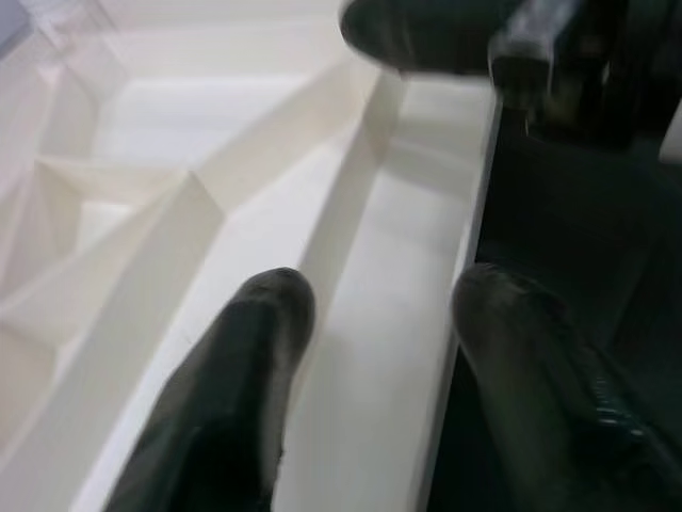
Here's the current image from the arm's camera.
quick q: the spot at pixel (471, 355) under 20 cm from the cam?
Yes
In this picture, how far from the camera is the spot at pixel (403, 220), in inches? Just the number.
6.4
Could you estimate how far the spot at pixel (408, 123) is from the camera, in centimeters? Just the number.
18.3
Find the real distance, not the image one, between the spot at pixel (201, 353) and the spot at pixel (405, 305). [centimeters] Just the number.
8.8
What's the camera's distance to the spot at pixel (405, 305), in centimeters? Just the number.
14.2
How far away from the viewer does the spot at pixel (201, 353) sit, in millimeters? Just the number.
65
